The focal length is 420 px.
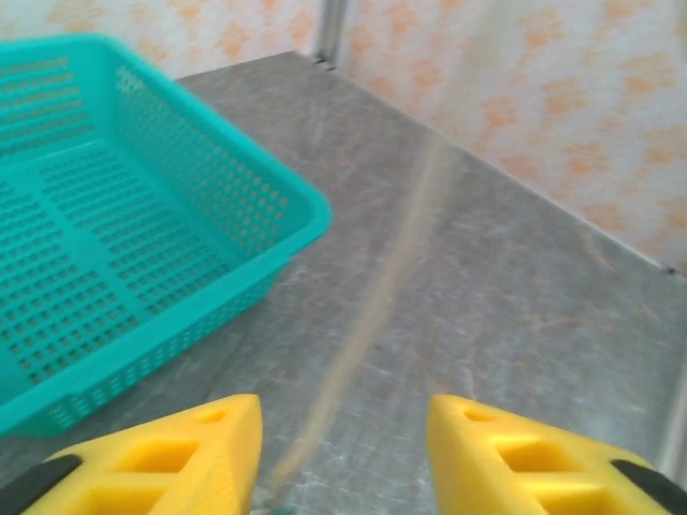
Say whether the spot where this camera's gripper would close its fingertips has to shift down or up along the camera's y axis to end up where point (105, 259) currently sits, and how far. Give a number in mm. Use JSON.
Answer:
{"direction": "up", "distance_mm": 34}

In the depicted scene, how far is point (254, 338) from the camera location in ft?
1.140

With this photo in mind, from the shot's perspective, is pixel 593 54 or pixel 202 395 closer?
pixel 202 395

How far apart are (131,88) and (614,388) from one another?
542 millimetres

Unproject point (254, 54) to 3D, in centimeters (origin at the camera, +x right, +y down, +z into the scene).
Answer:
(-13.6, -33.2, 68.3)

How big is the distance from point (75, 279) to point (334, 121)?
39.2 centimetres

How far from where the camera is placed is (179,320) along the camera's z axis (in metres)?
0.229

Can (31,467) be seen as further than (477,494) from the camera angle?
Yes

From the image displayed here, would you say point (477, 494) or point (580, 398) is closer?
point (477, 494)

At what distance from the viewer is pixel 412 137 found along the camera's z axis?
61.1cm

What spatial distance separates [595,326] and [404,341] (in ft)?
0.696

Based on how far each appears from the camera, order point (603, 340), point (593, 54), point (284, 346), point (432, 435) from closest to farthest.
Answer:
point (432, 435) < point (284, 346) < point (603, 340) < point (593, 54)

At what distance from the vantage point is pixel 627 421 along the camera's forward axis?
361 millimetres

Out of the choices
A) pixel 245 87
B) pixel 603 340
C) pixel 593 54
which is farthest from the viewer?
pixel 245 87

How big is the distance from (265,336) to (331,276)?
0.298 ft

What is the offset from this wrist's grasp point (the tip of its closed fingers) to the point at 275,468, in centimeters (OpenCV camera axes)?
(-4.4, 10.8, 19.1)

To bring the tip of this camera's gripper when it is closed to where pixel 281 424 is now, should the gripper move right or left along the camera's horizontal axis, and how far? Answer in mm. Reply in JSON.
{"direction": "left", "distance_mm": 42}

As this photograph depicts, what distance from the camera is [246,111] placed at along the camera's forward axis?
57.4cm

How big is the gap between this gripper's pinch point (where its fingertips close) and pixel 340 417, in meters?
0.239

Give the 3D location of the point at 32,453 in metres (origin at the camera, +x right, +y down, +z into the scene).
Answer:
(-0.193, 0.123, 0.264)

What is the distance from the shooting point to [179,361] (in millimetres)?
323

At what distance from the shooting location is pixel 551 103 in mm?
589

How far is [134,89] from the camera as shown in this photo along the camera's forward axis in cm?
41.4

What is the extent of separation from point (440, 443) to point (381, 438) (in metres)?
0.248

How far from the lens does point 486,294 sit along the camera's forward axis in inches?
16.95

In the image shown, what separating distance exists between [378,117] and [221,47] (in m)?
0.257

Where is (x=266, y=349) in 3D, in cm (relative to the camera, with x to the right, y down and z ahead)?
(-5.8, 7.4, 34.3)
